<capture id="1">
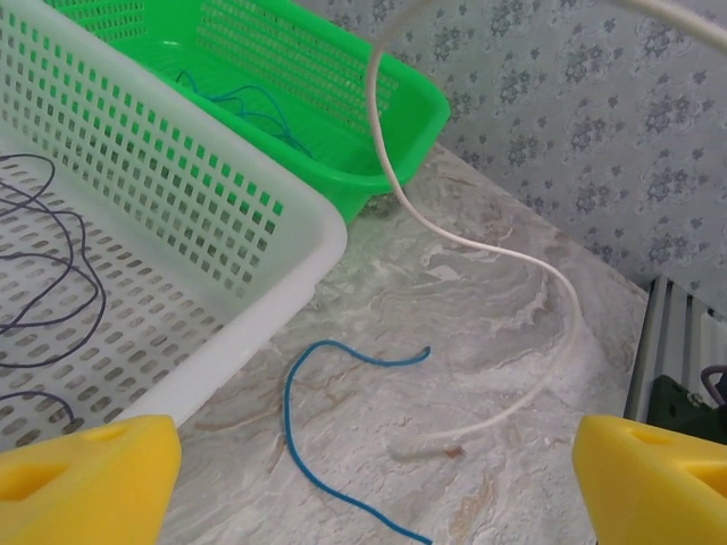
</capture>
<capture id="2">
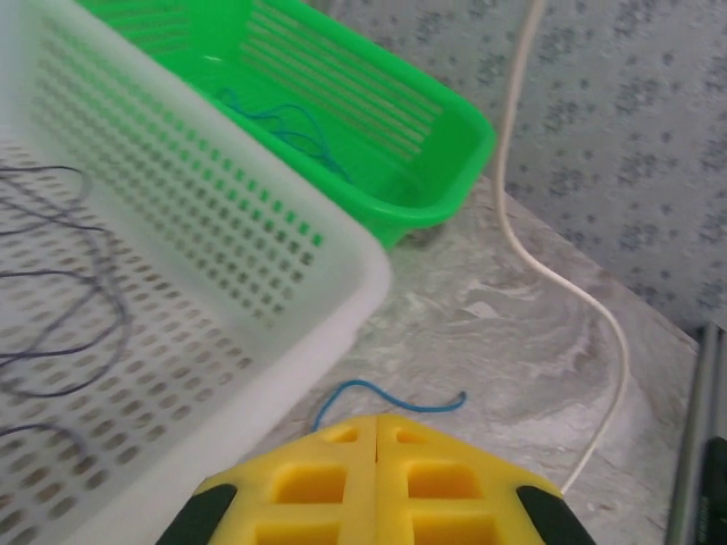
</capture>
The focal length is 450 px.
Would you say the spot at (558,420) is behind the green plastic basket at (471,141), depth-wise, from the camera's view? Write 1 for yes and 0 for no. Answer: 0
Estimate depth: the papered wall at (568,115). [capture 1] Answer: About 22.9 inches from the camera.
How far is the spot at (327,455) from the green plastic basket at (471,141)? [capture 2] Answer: It's about 16.6 inches.
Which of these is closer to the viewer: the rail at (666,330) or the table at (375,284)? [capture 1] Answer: The closer one is the table.
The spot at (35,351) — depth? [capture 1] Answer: The camera is 9.5 inches from the spot at (35,351).
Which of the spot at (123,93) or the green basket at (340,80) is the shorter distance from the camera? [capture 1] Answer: The closer one is the spot at (123,93).
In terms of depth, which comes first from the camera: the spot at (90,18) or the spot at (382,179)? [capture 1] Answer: Closer: the spot at (382,179)
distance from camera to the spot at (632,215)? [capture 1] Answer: Its depth is about 23.2 inches.
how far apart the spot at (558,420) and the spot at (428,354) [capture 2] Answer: I get 4.6 inches.
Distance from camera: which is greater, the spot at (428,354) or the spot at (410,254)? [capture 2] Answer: The spot at (410,254), by depth.
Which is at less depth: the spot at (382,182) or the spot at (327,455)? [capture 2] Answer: Pretty sure it's the spot at (327,455).
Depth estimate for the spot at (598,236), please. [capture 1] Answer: About 24.6 inches.
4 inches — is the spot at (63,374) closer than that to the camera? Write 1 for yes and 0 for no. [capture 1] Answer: 0
